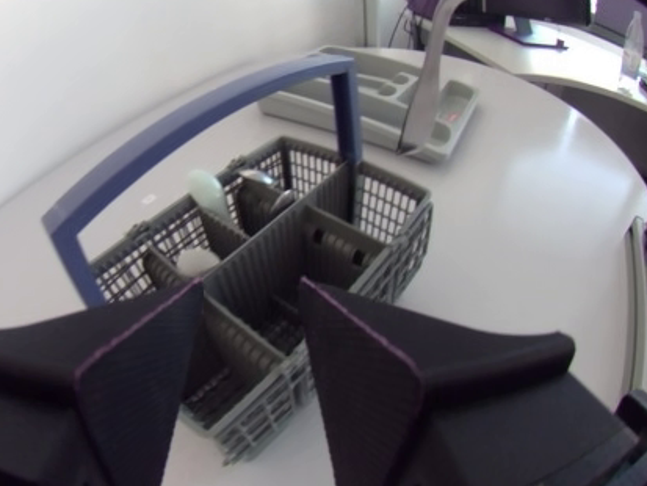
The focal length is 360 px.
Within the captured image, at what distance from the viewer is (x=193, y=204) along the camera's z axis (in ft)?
0.841

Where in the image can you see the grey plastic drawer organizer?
[367, 108]

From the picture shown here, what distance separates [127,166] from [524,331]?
1.135ft

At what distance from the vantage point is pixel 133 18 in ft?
1.701

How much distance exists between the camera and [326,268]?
0.272 meters

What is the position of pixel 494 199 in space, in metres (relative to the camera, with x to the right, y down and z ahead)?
(0.227, -0.050, 0.428)

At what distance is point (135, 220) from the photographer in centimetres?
40.7

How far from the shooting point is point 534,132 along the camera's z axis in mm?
554

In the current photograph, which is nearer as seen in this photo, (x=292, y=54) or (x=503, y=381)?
(x=503, y=381)

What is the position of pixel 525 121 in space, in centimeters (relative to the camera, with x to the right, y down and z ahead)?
(40.3, -21.5, 58.0)

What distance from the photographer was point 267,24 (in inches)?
32.96

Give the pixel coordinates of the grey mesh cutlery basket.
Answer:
[381,232]

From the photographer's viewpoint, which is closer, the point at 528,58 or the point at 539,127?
the point at 539,127

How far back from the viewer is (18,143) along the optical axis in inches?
16.87

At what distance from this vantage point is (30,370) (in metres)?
0.032

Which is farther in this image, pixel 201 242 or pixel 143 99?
pixel 143 99

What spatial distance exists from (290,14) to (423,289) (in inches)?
36.39

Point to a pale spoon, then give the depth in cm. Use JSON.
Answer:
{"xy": [212, 188], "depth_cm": 25.6}

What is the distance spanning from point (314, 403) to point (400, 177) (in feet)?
0.608

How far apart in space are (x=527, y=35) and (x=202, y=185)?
1.464m
